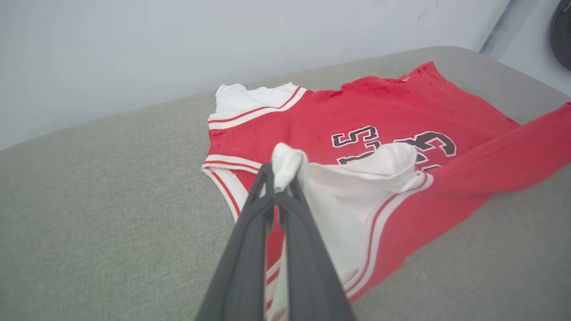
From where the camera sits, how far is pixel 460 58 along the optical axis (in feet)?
1.73

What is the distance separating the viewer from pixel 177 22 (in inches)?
18.16

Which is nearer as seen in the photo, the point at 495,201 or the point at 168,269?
the point at 168,269

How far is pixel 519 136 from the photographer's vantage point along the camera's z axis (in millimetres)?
259

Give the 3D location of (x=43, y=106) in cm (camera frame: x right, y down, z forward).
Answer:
(-55.3, -10.7, 46.7)

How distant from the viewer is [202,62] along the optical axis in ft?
1.76

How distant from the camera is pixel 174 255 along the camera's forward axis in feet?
0.65

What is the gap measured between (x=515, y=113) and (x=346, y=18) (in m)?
0.45

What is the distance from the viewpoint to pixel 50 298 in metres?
0.17

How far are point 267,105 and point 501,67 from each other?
59.0cm

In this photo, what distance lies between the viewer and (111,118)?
36.6cm

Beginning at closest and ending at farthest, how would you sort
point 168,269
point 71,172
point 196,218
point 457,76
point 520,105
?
point 168,269 → point 196,218 → point 71,172 → point 520,105 → point 457,76

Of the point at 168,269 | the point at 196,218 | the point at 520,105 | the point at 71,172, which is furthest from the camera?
the point at 520,105

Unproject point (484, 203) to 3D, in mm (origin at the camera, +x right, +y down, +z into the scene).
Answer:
(225, 56, 239)

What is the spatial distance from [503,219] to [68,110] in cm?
82.3

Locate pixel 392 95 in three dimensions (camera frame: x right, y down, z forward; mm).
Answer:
(179, -97, 364)

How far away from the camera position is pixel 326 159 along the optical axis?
0.27 metres

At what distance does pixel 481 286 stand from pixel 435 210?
0.250 ft

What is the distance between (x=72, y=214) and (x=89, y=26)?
1.296ft

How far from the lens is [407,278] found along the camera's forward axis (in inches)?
7.63

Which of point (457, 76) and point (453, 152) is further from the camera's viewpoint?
point (457, 76)

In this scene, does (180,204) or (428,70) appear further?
(428,70)

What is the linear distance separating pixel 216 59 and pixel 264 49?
5.03 inches
